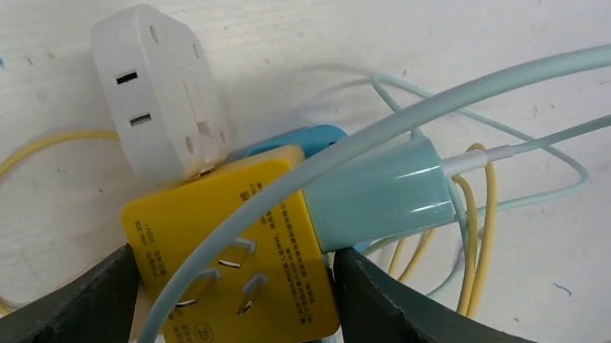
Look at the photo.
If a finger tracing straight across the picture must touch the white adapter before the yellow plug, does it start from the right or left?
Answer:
Left.
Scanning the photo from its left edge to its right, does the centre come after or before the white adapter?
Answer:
After.
